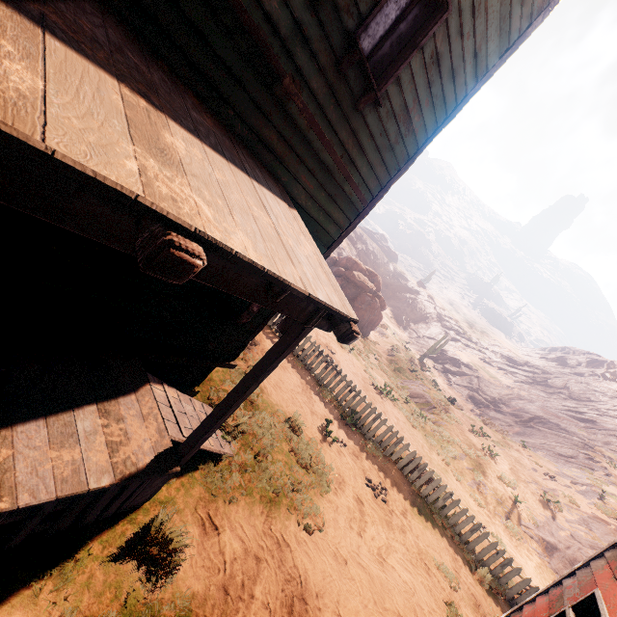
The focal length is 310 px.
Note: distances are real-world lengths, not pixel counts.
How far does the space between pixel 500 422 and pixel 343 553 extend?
34.0m

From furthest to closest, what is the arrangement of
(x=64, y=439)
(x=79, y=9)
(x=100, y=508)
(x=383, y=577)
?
(x=383, y=577), (x=100, y=508), (x=64, y=439), (x=79, y=9)

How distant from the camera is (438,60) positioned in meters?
4.27

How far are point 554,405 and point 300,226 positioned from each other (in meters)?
48.2

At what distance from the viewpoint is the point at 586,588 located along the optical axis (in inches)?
135

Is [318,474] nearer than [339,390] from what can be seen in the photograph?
Yes

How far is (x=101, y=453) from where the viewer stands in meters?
3.14

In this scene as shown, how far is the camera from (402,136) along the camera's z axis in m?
4.84

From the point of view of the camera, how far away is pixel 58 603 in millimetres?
2789

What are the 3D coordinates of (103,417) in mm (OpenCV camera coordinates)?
(-2288, 1222, 3445)

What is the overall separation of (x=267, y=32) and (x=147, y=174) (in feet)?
8.86

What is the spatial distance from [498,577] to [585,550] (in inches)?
320

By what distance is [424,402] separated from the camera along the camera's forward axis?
19641mm

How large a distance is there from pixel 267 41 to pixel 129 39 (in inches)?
54.0

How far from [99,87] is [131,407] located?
3.54 metres

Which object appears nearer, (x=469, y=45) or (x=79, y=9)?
(x=79, y=9)

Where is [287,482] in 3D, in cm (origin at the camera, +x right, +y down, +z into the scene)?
(-41, 345, 612)

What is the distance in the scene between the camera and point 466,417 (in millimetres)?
21500

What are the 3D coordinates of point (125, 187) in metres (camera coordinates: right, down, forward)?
(-0.63, -0.42, 1.07)

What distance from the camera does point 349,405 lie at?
36.4ft

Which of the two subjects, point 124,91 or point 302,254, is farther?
point 302,254

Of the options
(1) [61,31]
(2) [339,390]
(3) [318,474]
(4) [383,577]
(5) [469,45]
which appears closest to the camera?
(1) [61,31]

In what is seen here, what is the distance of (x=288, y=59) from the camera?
10.5 ft
